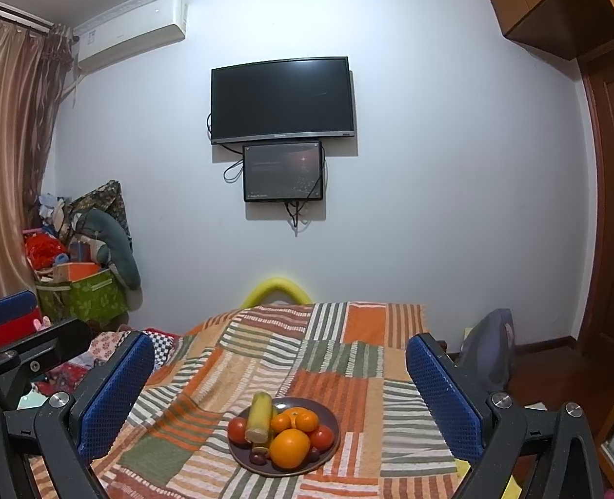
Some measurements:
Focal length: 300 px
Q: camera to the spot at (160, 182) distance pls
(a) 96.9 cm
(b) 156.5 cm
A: (b) 156.5 cm
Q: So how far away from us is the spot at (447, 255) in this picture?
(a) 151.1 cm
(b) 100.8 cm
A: (a) 151.1 cm
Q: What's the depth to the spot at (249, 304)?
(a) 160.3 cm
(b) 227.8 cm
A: (a) 160.3 cm
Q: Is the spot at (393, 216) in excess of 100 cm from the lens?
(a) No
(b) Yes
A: (b) Yes
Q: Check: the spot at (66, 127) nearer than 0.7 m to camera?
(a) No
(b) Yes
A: (a) No
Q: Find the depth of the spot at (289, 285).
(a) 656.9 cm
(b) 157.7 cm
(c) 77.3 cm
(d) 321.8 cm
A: (b) 157.7 cm
